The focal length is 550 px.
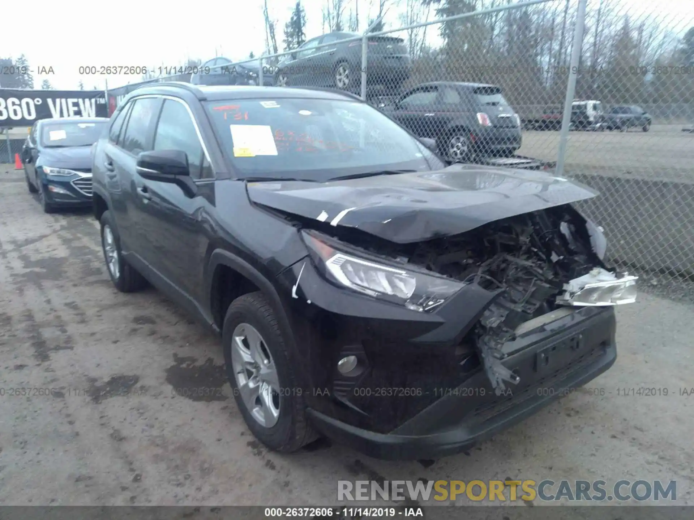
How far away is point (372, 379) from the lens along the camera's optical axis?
222cm

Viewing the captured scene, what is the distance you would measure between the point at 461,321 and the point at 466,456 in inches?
44.3

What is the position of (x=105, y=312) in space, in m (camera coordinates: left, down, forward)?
(2.14, 0.47, 4.84)

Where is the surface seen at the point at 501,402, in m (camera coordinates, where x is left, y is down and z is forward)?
(-0.69, 0.63, 2.43)

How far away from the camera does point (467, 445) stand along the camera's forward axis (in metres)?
2.27

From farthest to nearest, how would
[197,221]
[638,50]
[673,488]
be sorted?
[638,50], [197,221], [673,488]

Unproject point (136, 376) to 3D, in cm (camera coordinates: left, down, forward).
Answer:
(143, 79, 371)

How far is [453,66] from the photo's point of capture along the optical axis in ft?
22.4

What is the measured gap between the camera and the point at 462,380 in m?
2.18

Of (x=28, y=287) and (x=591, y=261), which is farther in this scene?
(x=28, y=287)

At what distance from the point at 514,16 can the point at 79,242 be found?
6.16 metres

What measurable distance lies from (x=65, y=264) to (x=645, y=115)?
6307 mm

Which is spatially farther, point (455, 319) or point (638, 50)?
point (638, 50)

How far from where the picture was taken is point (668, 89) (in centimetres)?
480

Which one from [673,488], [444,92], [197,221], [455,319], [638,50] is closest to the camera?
[455,319]

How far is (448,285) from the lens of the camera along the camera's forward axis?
7.06 ft

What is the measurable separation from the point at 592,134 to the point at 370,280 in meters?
4.06

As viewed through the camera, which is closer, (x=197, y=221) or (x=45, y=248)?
(x=197, y=221)

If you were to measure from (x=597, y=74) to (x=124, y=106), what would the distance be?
4.46 metres

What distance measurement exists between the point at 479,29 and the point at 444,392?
5.37 m

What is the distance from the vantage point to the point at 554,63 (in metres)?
5.57

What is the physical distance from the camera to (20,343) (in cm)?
422

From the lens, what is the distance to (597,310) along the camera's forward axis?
2.83 m
